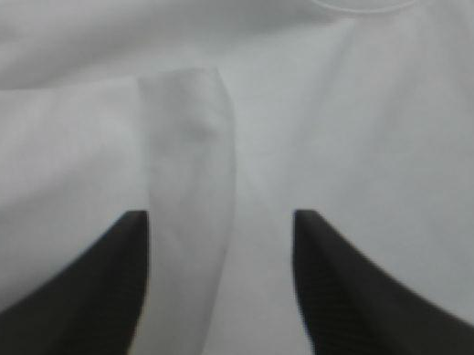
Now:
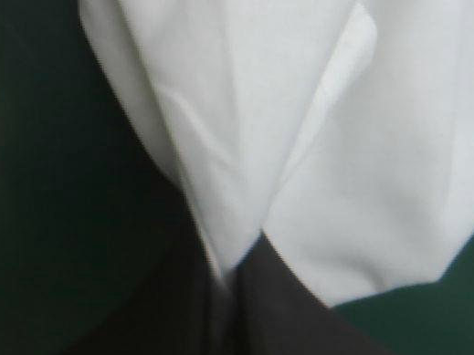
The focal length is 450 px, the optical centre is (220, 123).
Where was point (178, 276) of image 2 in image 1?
on the gripper
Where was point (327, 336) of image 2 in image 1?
on the gripper
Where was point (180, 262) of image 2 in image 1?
on the gripper
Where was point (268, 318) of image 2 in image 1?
on the gripper
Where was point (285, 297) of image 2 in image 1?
on the gripper
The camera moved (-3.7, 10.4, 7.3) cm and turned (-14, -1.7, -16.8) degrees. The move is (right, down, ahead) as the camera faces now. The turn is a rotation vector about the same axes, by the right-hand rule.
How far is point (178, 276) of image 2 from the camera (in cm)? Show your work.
Match in image 1: it moves with the camera, so can't triangulate
Depth ≈ 8.3 cm
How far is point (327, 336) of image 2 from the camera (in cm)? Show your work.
Match in image 1: it moves with the camera, so can't triangulate
Depth ≈ 6.5 cm
